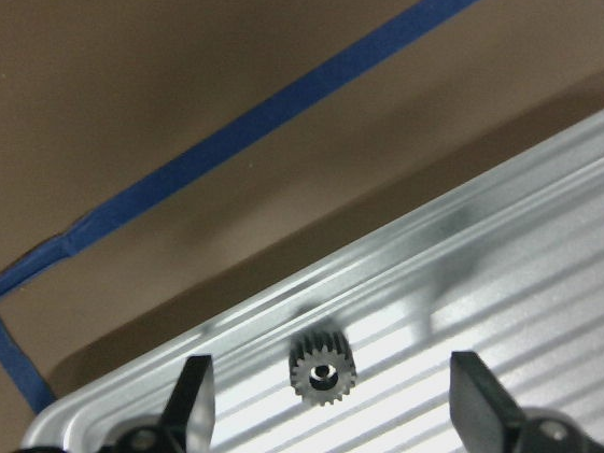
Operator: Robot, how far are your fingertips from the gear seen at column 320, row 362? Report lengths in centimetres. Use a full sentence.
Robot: The gap from the gripper tips to the gear seen at column 320, row 362 is around 0.6 centimetres.
